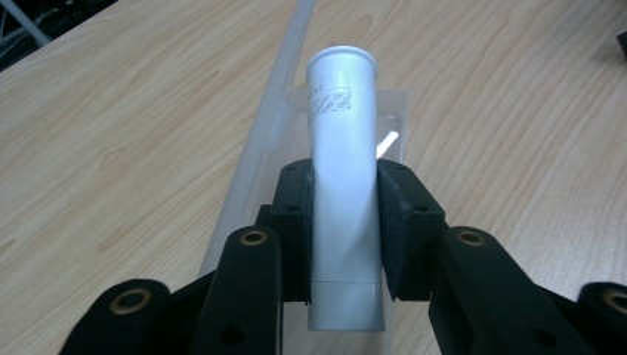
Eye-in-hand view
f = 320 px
Prompt: Pixel <595, 105> or pixel <62, 27>, farther from camera?
Response: pixel <62, 27>

Prompt: Pixel <48, 253> or pixel <602, 181>, farther from camera?
Response: pixel <48, 253>

Prompt: Is pixel <502, 207> at less than 30 centimeters from the camera?
Response: Yes

Prompt: how far away is pixel <401, 160> from the camera in this shot
In cm, please.
Response: 18.7

Prompt: Distance of pixel <506, 166> from the lens, in cm?
Response: 17.7

